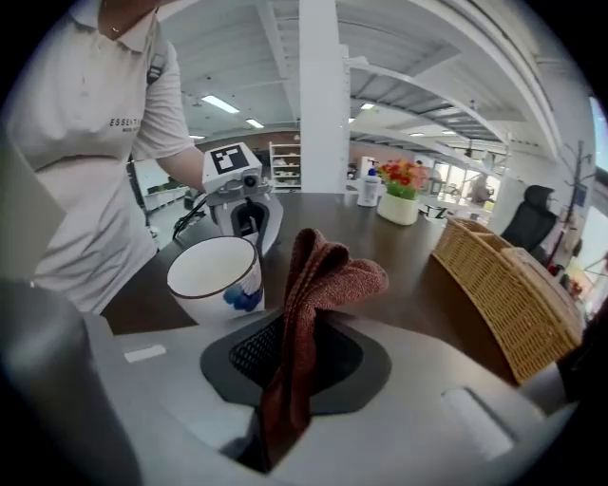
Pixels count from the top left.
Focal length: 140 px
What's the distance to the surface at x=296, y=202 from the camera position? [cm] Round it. About 55 centimeters
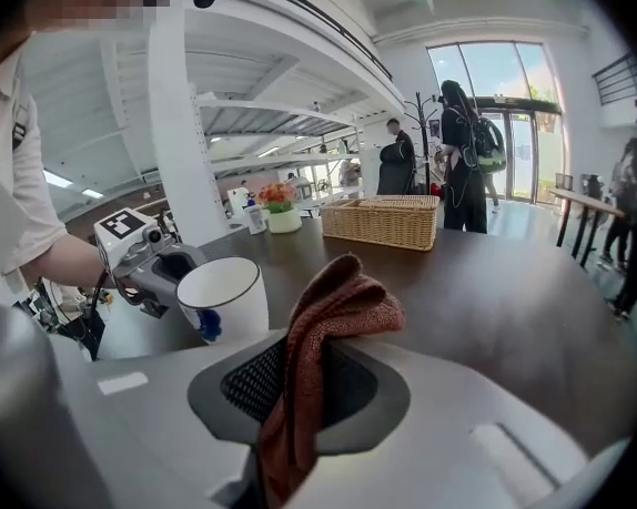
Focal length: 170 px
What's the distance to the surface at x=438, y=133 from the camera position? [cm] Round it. About 317 centimeters
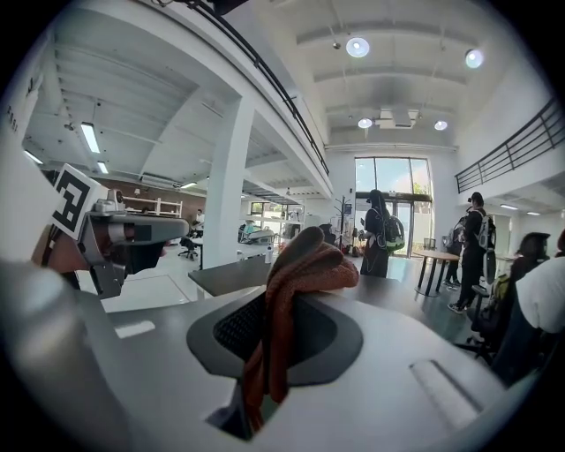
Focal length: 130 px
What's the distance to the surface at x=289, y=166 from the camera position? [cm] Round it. About 353 centimeters
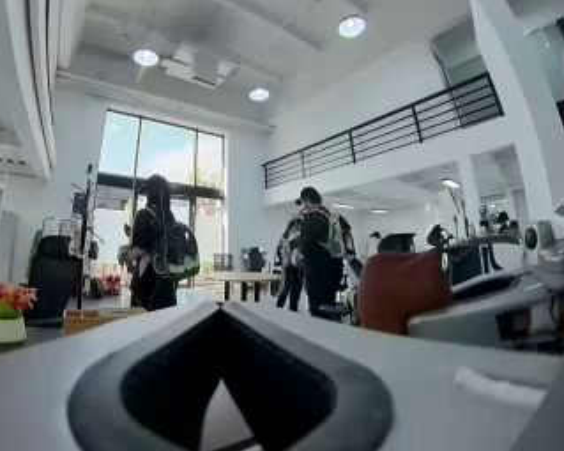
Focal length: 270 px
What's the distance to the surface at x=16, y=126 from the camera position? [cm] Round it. About 192 centimeters
